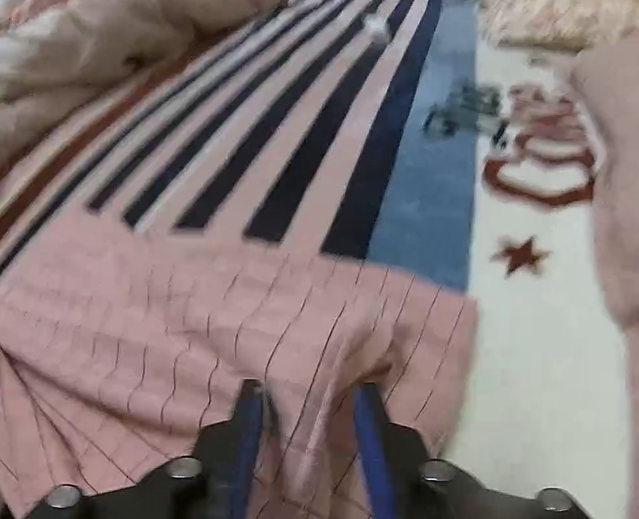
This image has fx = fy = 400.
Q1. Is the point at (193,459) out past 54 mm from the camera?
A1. yes

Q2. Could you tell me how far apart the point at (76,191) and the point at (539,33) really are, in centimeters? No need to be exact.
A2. That's roughly 65 cm.

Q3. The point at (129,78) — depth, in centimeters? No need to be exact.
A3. 65 cm or so.

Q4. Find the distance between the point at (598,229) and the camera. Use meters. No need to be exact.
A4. 0.23 m, roughly.

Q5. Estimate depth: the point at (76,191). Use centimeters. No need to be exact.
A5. 39 cm.

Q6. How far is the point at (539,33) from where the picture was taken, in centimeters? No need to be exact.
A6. 46 cm from the camera.

